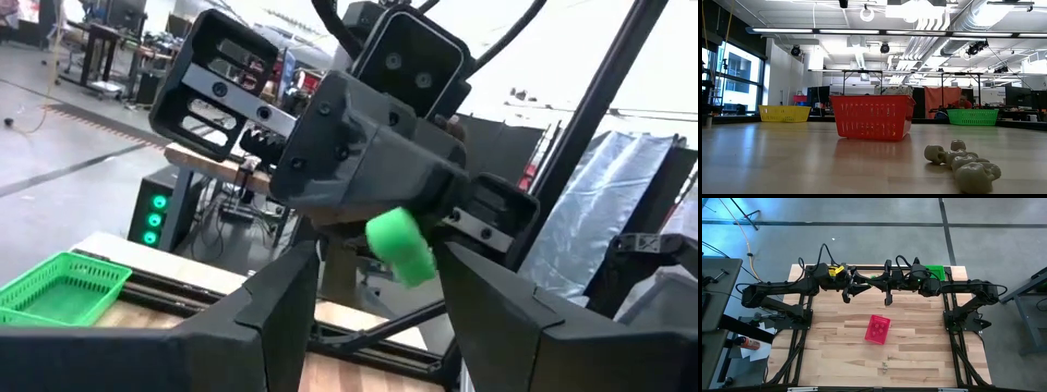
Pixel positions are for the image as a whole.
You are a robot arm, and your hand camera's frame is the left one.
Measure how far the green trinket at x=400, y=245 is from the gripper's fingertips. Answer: Approx. 1.7 centimeters
